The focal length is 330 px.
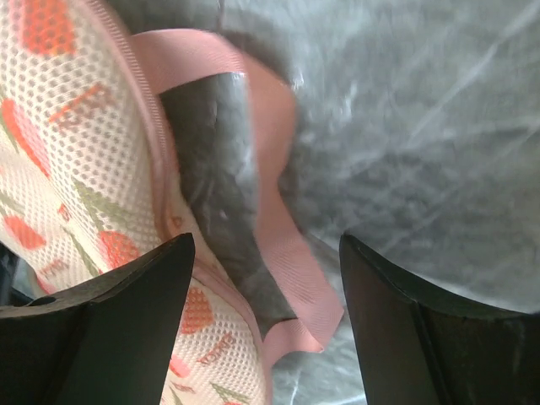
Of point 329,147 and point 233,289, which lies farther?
point 233,289

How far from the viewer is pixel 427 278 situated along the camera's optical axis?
0.14 meters

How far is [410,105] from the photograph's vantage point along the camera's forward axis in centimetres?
10.8

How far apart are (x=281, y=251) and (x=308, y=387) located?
0.13 meters

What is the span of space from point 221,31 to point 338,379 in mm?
210

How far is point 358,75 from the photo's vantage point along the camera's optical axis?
110mm

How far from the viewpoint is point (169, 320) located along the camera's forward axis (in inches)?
4.59

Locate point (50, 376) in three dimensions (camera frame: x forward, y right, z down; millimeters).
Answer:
(61, -42, 32)

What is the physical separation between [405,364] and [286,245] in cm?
9.6

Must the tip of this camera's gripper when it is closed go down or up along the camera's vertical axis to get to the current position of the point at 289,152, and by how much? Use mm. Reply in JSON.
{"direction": "up", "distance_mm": 38}

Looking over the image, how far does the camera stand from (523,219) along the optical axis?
0.11 meters

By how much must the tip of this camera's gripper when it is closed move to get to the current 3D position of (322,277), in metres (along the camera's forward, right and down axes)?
(0.018, 0.029, 0.020)

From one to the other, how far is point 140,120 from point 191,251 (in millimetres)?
58

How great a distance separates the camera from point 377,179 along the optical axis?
12.7cm

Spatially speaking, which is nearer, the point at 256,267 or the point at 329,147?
the point at 329,147

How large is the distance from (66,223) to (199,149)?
0.07 meters

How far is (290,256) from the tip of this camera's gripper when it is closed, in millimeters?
23

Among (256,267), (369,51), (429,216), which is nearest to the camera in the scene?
(369,51)

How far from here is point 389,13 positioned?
9.7 centimetres

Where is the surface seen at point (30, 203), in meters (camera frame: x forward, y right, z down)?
(0.151, -0.113, 0.001)

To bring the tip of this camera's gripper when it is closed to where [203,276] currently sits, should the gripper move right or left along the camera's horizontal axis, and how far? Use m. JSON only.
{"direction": "left", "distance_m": 0.028}

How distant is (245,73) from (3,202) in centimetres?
13.0

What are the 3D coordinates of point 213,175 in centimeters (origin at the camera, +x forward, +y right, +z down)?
(16.1, -3.1, -1.2)

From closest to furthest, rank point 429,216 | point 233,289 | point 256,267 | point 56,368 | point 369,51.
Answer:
1. point 56,368
2. point 369,51
3. point 429,216
4. point 233,289
5. point 256,267

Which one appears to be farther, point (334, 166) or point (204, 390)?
point (204, 390)

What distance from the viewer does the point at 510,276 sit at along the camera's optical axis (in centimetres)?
12.7

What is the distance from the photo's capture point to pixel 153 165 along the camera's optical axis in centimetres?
12.9
